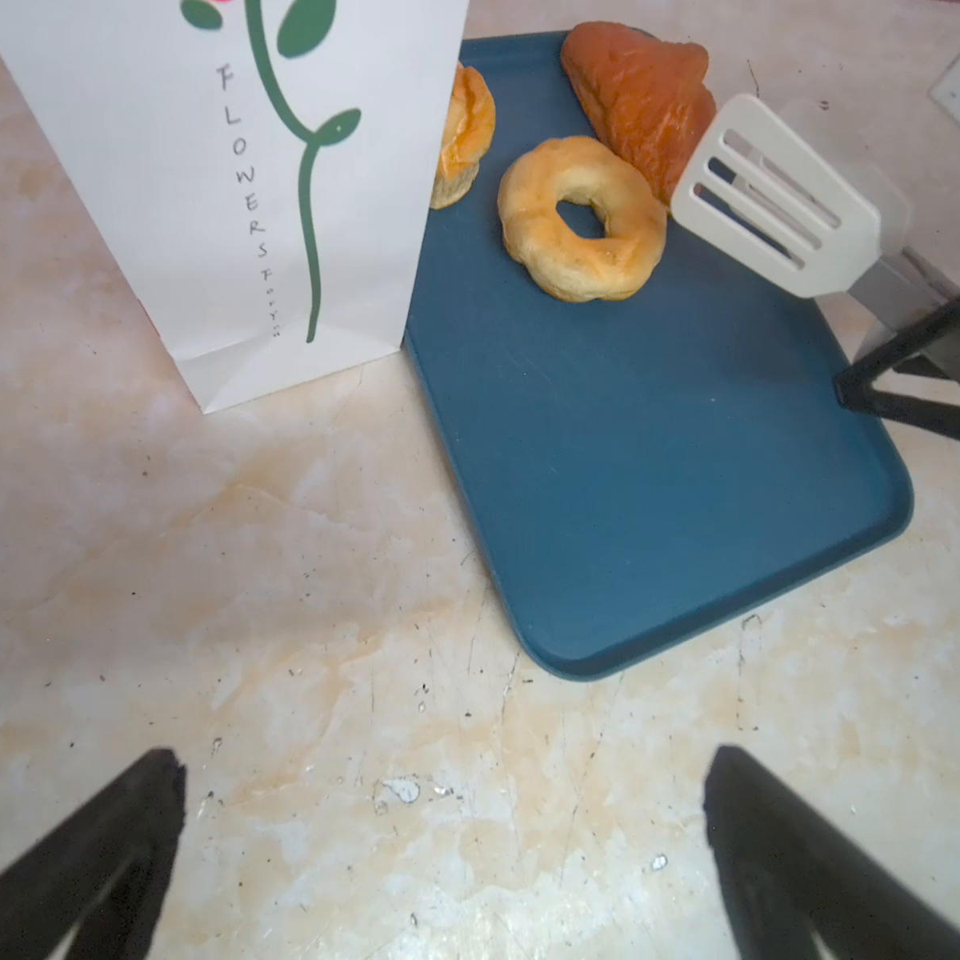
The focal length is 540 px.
How far must the jaws travel forward to reach the level of the white paper bag at [242, 125]? Round it. Tell me briefly.
=> Roughly 11 centimetres ahead of the tips.
How far to the left or right of where the gripper is pointing is the white paper bag at [242, 125]? Round it. Tell me briefly.
=> Close to 5 centimetres to the left.
how far left-right is the blue tray at [669, 471] relative to the hand
Round it. Tell me briefly.
=> Looks like 13 centimetres to the right.
Relative to my gripper, is the round bun at [573, 171] on the left or the right? Tell me briefly.
=> Right, I think.
